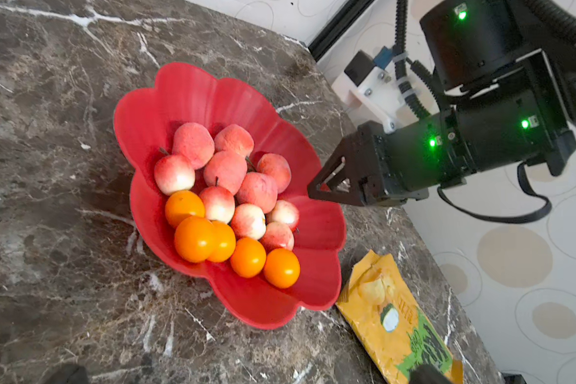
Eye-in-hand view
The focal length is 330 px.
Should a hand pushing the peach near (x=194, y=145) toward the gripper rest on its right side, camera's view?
no
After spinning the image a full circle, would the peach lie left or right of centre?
left
